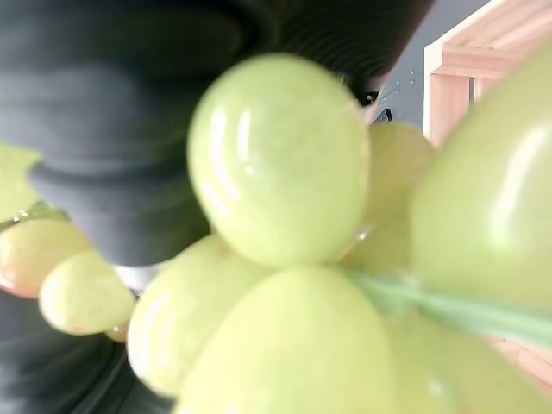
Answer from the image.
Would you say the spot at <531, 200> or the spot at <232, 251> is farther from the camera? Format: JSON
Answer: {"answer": "spot at <232, 251>"}
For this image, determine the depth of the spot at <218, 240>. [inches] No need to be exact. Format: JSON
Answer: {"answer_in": 3}
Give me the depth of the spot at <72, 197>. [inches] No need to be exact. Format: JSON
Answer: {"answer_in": 3}
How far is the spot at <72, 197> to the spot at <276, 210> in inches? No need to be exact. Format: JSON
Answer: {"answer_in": 2}
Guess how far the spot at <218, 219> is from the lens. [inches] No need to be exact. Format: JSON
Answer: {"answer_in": 3}
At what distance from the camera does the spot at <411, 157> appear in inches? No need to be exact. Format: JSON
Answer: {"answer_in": 3}
